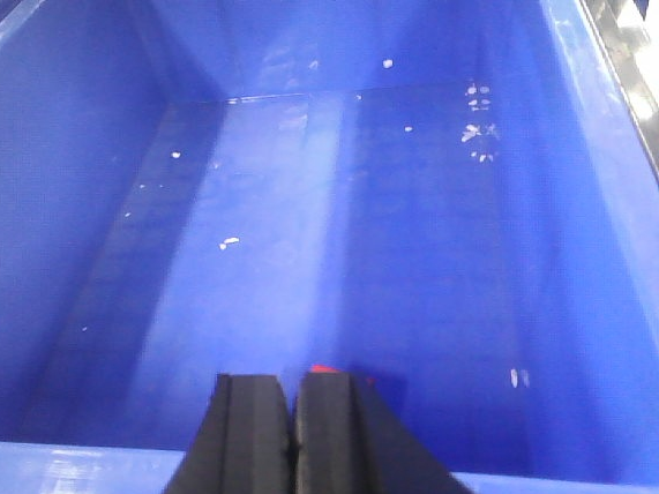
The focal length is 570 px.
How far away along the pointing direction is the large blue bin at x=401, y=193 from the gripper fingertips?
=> 34.5 cm.
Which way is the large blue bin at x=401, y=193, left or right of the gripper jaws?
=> Right.
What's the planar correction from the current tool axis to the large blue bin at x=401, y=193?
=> 9.3 cm to the right, then 4.5 cm down.
